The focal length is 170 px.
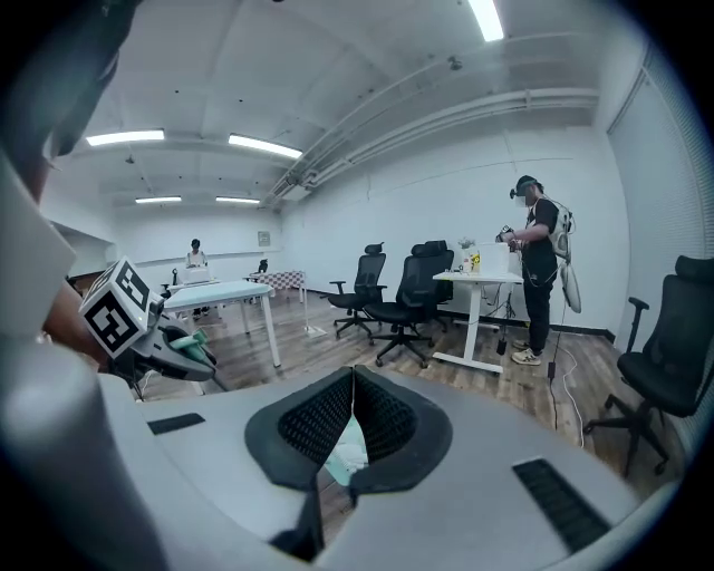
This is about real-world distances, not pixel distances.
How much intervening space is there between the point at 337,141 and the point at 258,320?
11.443ft

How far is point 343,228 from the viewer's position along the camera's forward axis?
11.827 feet

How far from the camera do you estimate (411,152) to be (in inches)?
89.77

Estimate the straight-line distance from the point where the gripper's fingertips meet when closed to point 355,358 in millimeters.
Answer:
1526

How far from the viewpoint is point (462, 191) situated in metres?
1.889

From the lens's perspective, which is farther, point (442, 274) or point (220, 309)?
point (220, 309)

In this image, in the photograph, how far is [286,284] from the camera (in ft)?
11.298

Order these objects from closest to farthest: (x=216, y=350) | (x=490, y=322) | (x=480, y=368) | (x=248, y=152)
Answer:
(x=480, y=368) → (x=216, y=350) → (x=490, y=322) → (x=248, y=152)

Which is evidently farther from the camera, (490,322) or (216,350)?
(490,322)

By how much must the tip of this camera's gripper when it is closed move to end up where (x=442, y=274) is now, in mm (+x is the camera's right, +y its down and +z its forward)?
(664, -113, 1082)

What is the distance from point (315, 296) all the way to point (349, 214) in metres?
2.263

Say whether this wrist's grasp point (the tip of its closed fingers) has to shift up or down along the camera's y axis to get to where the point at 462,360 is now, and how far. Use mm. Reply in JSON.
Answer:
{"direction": "down", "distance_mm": 572}

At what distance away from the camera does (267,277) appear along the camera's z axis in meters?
3.177

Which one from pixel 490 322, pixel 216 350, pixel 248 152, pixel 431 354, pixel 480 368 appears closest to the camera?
pixel 480 368

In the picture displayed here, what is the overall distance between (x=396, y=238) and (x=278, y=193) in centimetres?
340.3

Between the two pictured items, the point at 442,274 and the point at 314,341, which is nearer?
the point at 442,274

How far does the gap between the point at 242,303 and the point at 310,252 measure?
2778 millimetres

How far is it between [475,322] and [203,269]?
3.439 meters

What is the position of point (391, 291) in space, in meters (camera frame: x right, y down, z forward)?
(0.633, 0.157, 2.956)

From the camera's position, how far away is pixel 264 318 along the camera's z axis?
1330 mm

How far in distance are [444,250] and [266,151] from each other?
12.582 feet

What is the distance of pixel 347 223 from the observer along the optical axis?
3487mm

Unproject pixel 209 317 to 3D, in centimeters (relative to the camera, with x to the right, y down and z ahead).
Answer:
(-297.1, 70.0, 274.3)

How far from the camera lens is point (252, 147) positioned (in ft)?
8.217

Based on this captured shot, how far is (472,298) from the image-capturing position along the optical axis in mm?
1058

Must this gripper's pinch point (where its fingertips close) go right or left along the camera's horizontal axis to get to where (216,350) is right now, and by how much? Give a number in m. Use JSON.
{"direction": "left", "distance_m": 1.635}

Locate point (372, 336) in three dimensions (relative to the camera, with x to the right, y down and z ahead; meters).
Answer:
(0.175, 0.568, 1.733)
